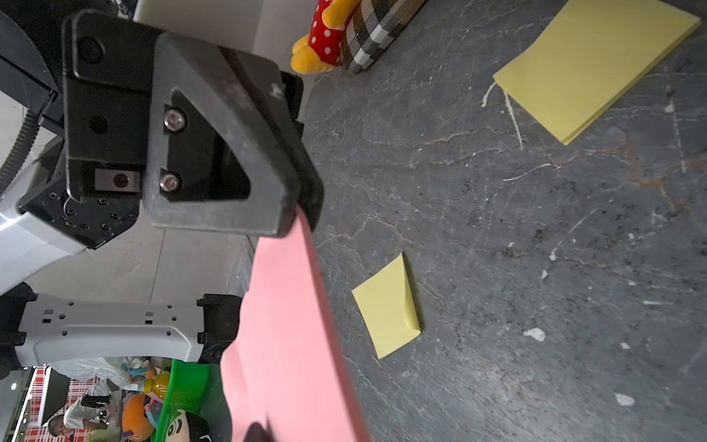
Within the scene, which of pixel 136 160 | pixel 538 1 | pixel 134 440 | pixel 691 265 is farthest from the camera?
pixel 134 440

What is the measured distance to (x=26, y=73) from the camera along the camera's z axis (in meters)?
0.143

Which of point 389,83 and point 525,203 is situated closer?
point 525,203

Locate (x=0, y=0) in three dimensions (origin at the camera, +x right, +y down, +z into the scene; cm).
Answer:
(-15.3, -9.0, 12.7)

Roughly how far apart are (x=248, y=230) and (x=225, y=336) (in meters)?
0.374

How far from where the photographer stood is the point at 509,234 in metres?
0.290

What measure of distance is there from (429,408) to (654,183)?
21.5 cm

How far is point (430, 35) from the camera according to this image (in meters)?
0.399

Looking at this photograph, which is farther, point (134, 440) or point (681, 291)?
point (134, 440)

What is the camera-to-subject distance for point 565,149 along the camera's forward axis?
27.4cm

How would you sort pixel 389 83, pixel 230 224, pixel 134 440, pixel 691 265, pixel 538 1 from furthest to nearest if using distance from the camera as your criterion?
pixel 134 440, pixel 389 83, pixel 538 1, pixel 691 265, pixel 230 224

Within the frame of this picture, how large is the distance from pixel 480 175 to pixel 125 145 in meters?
0.276

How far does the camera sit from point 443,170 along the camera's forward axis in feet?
1.152

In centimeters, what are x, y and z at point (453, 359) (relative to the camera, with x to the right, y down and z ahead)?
(8.1, 11.0, 30.4)

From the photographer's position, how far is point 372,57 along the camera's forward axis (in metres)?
0.452

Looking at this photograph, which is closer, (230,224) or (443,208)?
(230,224)

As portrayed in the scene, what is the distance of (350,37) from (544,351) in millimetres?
390

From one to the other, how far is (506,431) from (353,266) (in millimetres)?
220

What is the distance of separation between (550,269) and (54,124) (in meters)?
0.321

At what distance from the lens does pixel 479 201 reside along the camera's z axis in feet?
1.037

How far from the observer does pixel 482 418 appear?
275 millimetres

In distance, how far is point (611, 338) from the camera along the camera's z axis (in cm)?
23.1

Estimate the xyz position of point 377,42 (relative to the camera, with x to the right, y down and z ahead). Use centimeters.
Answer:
(2.3, -19.7, 43.6)
